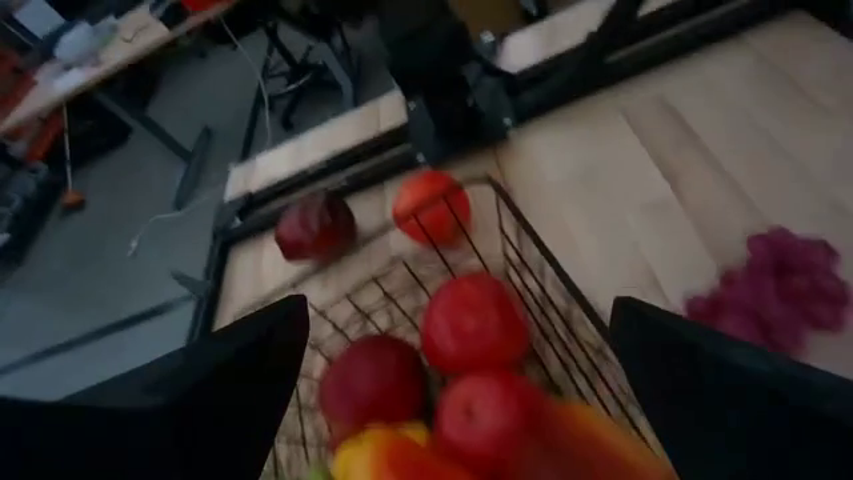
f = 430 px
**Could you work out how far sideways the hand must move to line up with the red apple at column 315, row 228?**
left 13.4 cm

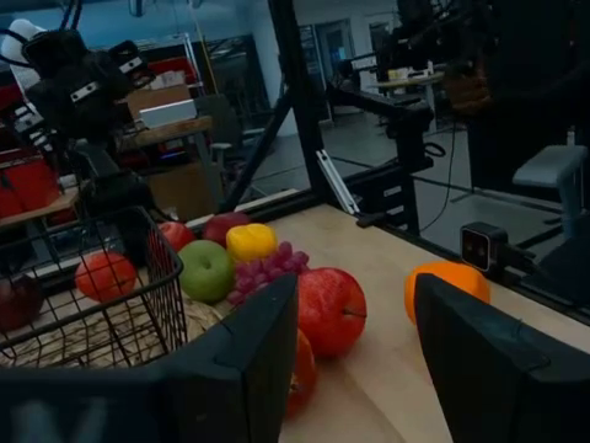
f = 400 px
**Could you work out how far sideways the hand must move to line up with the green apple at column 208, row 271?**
left 16.2 cm

